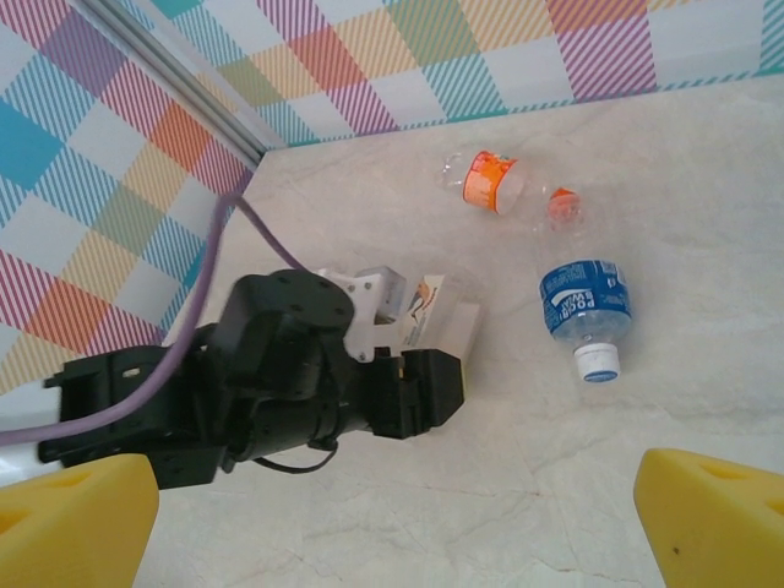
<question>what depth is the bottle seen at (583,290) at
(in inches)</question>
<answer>14.6 inches</answer>
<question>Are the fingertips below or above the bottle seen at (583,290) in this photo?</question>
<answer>below</answer>
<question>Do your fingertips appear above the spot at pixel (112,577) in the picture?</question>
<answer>yes</answer>
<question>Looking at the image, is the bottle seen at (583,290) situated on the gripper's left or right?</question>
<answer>right</answer>
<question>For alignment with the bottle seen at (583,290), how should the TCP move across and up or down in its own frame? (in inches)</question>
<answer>right: 5.9 inches; down: 3.5 inches</answer>
